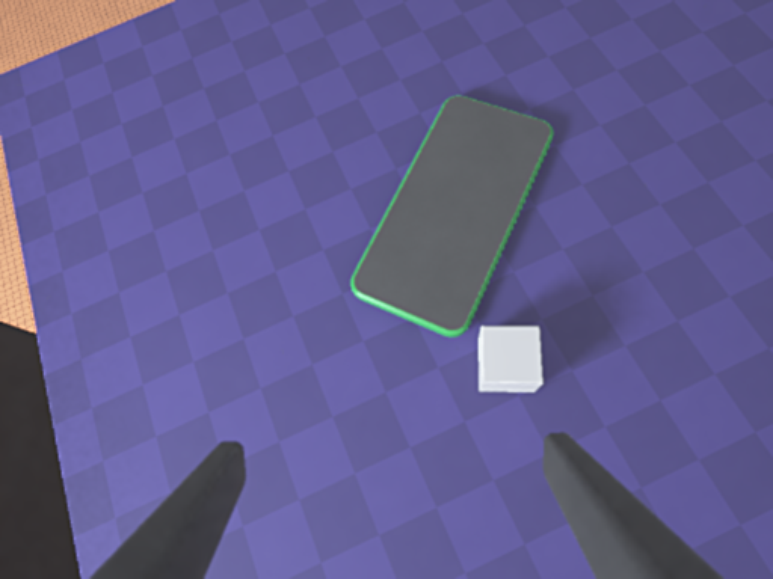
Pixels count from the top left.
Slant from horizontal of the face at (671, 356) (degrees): 0°
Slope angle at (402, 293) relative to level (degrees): 0°
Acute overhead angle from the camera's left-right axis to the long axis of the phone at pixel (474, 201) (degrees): 64°
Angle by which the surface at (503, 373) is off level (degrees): 1°
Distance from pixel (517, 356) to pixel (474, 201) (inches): 4.0 inches
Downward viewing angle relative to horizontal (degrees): 69°
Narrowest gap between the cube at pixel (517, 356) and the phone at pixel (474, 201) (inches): 0.3 inches
